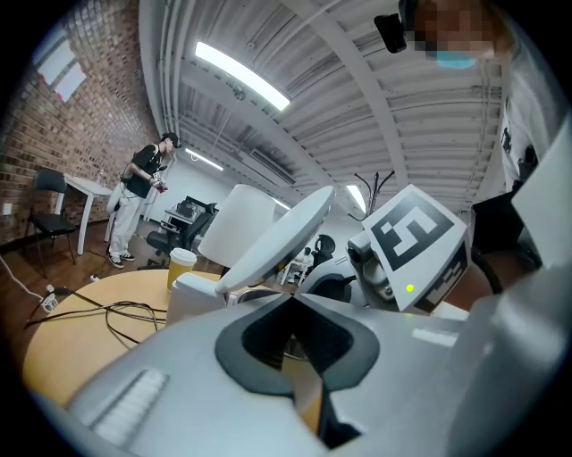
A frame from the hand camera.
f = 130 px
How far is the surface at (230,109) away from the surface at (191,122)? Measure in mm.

~1421mm.

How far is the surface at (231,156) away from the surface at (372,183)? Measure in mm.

~3609mm.

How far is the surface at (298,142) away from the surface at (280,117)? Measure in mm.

~623mm.

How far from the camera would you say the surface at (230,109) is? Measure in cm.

~166.3cm.

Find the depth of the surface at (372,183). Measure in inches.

~110.2in.

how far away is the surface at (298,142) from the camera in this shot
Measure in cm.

~243.2cm.

